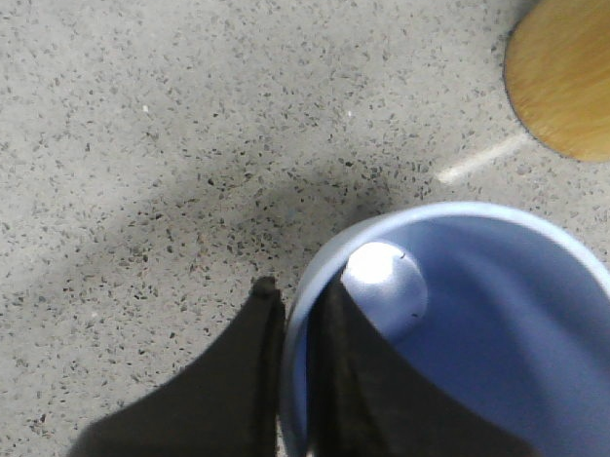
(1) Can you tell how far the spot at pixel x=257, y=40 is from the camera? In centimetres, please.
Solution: 21.2 centimetres.
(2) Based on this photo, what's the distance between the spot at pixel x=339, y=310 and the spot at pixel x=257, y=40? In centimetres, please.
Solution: 15.3 centimetres.
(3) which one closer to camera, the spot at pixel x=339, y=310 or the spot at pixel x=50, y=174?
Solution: The spot at pixel x=339, y=310.
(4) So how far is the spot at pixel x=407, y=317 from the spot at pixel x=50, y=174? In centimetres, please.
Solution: 16.0 centimetres.
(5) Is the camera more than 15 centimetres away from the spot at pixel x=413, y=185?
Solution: Yes.
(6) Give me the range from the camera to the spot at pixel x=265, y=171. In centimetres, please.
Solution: 20.9 centimetres.
